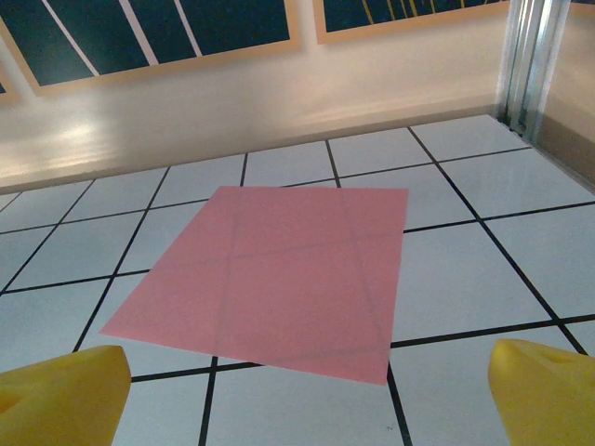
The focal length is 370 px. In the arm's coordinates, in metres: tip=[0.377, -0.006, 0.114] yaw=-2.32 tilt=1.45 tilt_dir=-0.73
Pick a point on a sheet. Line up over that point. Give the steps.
Sheet: pixel (270, 279)
Where the gripper would land: below the image
Error right in the image ≈ -0.038 m
Error up in the image ≈ 0.148 m
Image right, in the arm's axes = (cos(yaw), sin(yaw)) = (cos(-2.32), sin(-2.32)) = (-0.681, -0.732)
Image up, in the arm's axes = (-sin(yaw), cos(yaw)) = (0.732, -0.681)
Move = error right × image right + error up × image up = -0.038 × (-0.681, -0.732) + 0.148 × (0.732, -0.681) = (0.134, -0.073) m
Goal = tip + move = (0.377, -0.006) + (0.134, -0.073) = (0.511, -0.079) m
Length of the move = √(0.134² + (-0.073)²) = 0.153 m
Already lined up (within 0.02 m)? 0.153 ≥ 0.02, so no
